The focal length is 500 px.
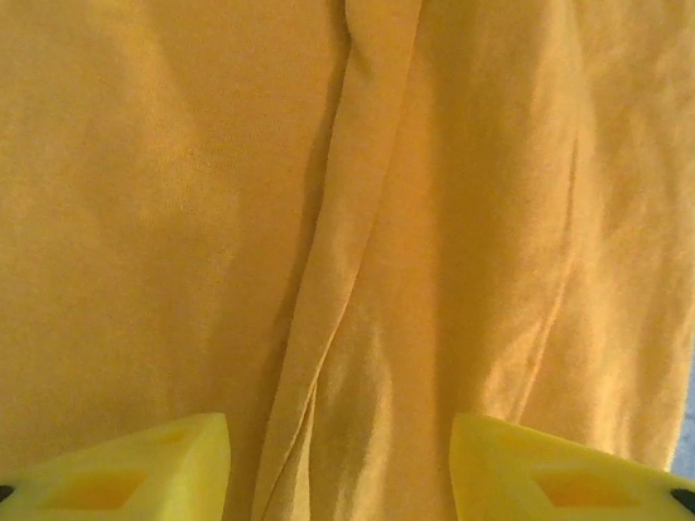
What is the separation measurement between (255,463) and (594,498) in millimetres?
72

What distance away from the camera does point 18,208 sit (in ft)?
0.328

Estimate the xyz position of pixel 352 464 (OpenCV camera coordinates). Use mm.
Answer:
(1, 48, 117)

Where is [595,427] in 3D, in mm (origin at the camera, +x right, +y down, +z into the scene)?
(61, 41, 122)

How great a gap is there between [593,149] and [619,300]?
1.50 inches

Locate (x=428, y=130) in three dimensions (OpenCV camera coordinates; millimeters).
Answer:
(19, -30, 116)

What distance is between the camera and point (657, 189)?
12.7cm

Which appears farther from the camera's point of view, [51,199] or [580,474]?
[51,199]

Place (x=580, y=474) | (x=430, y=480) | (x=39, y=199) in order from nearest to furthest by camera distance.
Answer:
(x=580, y=474) → (x=39, y=199) → (x=430, y=480)

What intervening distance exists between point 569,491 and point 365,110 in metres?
0.084

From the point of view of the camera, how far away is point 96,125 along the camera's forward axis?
0.335ft

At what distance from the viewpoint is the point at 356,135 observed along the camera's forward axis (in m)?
0.112

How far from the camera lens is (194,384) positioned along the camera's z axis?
111 mm

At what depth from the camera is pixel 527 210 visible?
0.364 ft

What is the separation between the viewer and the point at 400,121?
0.379 feet

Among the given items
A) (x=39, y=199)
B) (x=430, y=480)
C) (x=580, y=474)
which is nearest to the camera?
(x=580, y=474)

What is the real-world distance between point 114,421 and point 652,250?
0.446ft

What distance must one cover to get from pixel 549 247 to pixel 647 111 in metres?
0.048

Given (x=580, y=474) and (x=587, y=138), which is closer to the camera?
(x=580, y=474)

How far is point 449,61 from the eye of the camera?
113 mm

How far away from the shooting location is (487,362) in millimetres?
115

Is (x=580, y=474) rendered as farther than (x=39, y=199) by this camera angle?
No

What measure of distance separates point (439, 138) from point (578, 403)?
0.235 feet
